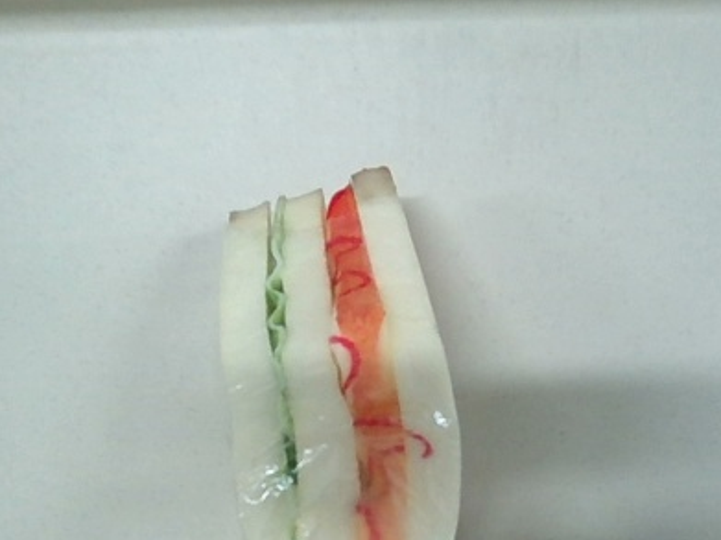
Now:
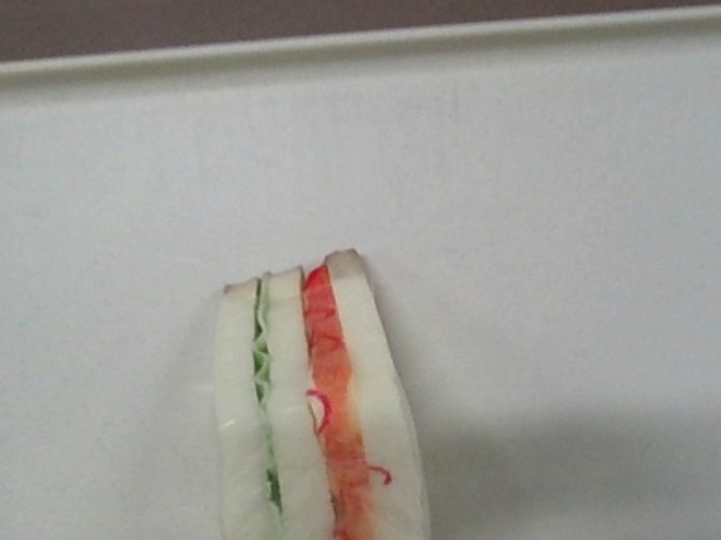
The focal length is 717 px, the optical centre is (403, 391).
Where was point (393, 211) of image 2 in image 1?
[500, 166]
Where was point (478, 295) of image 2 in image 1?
[582, 262]
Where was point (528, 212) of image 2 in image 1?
[643, 177]
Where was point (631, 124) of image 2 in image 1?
out of view
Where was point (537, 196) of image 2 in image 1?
[654, 159]
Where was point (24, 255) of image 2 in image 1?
[107, 191]
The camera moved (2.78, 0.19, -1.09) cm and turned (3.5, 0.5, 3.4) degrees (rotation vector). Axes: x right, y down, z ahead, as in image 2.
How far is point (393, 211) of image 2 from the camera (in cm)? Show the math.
In image 1: (500, 166)
Lens distortion: small
With the camera's turn undone = (500, 166) rotated by (-3.5, -0.5, -3.4) degrees = (480, 208)
Shift in x = 480 - 393 = 87 px
Pixels from centre = 480 - 403 = 77 px
Depth = (focal length * move right - pixels from centre * move ahead) / shift = (717 * 2.78 - 77 * (-1.09)) / 87 = (1993.26 - (-83.93)) / 87 = 2077.19 / 87 = 23.9 cm
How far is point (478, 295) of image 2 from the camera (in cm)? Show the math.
In image 1: (582, 262)
Lens distortion: small
With the camera's turn undone = (582, 262) rotated by (-3.5, -0.5, -3.4) degrees = (567, 297)
Shift in x = 567 - 478 = 89 px
Pixels from centre = 567 - 403 = 164 px
Depth = (focal length * move right - pixels from centre * move ahead) / shift = (717 * 2.78 - 164 * (-1.09)) / 89 = (1993.26 - (-178.76)) / 89 = 2172.02 / 89 = 24.4 cm
